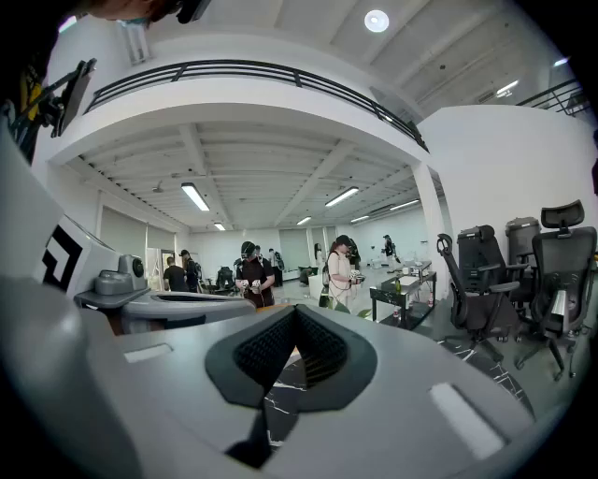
Q1. Find the real distance, not the image one, between the point at (x=256, y=241) and the point at (x=268, y=274). Round it.
A1. Around 3.6 meters.

Q2. Find the real distance, not the image one, between the point at (x=264, y=278) and the point at (x=231, y=285). Round it.
A2. Around 4.0 meters.

Q3. From the camera's viewpoint, is the point at (x=264, y=278) closer in than the point at (x=231, y=285)? Write 1 for yes and 0 for no.
A3. 1

Q4. The point at (x=268, y=274) is it farther from camera than the point at (x=256, y=241)? Write 1 for yes and 0 for no.
A4. 0

